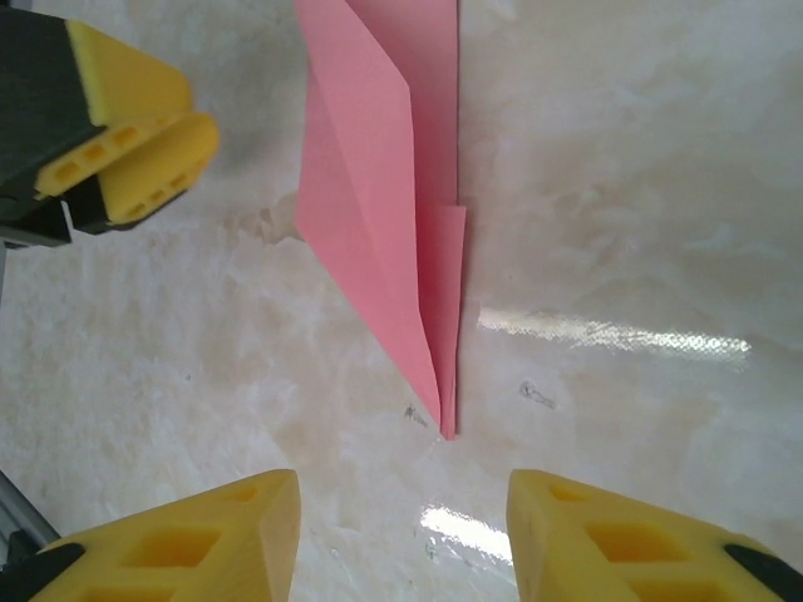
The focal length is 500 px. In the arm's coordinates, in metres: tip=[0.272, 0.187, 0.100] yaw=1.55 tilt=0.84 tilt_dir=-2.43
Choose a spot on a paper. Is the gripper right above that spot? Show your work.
Paper: at (377, 213)
Where the gripper would land: (566, 440)
Error right in the picture ≈ -0.065 m
Error up in the picture ≈ 0.087 m
Picture right, in the arm's axes = (cos(yaw), sin(yaw)) = (cos(1.55), sin(1.55)) = (0.021, 1.000)
Picture up, in the arm's axes = (-sin(yaw), cos(yaw)) = (-1.000, 0.021)
Move = error right · picture right + error up · picture up = -0.065 · (0.021, 1.000) + 0.087 · (-1.000, 0.021) = (-0.088, -0.063) m
New position = tip + move = (0.272, 0.187) + (-0.088, -0.063) = (0.184, 0.124) m
Length of the move = √((-0.088)² + (-0.063)²) = 0.108 m
Lined up (within 0.02 m)? 0.108 ≥ 0.02, so no
